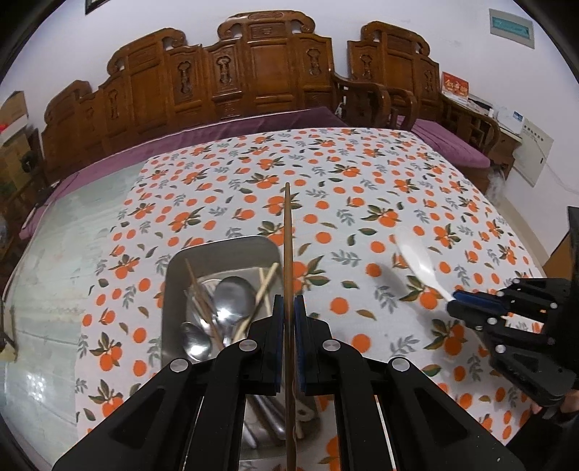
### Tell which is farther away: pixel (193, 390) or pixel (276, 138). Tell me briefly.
Pixel (276, 138) is further away.

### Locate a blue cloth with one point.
I don't see a blue cloth.

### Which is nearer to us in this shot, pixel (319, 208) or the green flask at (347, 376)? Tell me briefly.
I don't see a green flask.

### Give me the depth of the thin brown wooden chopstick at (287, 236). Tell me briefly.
155 mm.

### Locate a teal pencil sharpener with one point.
I don't see a teal pencil sharpener.

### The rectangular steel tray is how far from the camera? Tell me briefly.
Somewhere near 218 mm.

